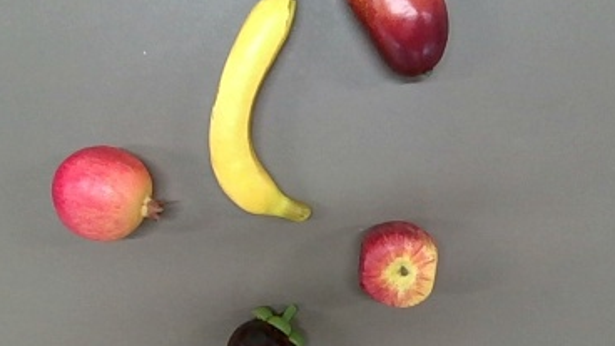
Please check if the apple @ (398, 251)'s width goes beyond 4 inches.
Answer: No.
how far away is the apple @ (398, 251) from the banana @ (243, 176)
I need it in inches.
Answer: 5.5 inches.
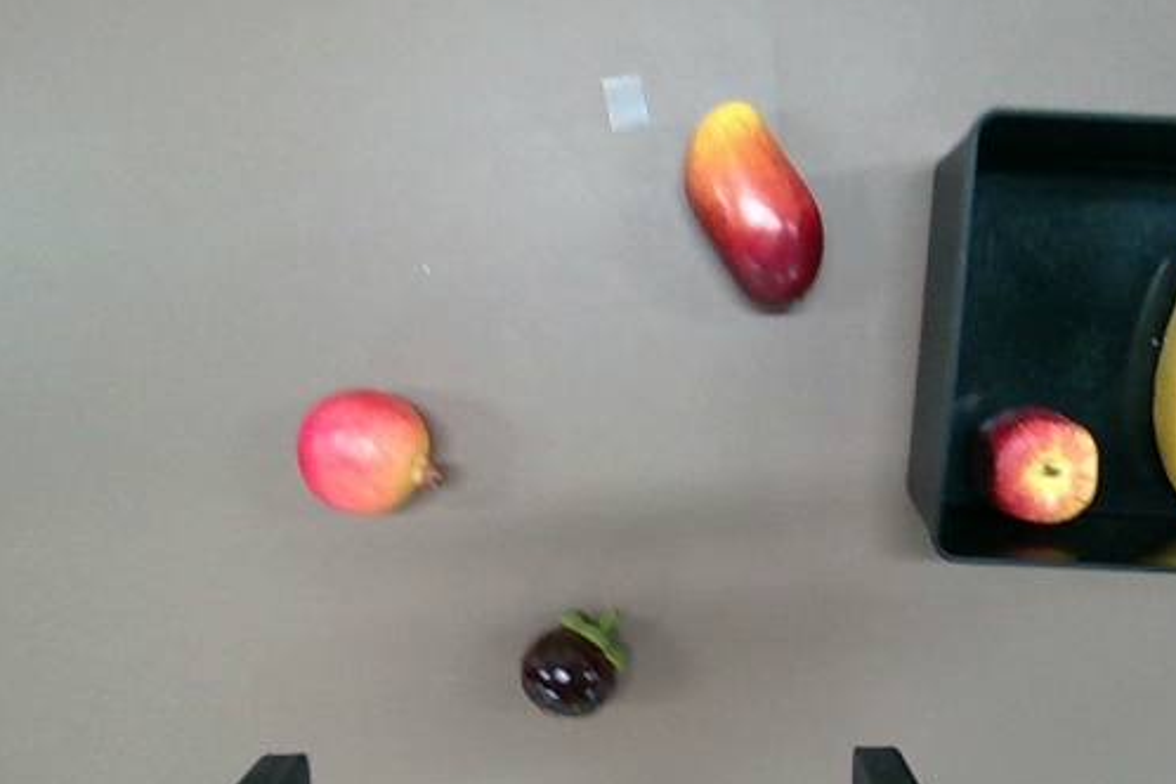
Please check if the mango-like fruit @ (749, 197)'s width goes beyond 3 inches.
Answer: No.
how far away is the apple @ (1033, 452) from the box @ (1070, 216)
I need it in inches.
Answer: 6.2 inches.
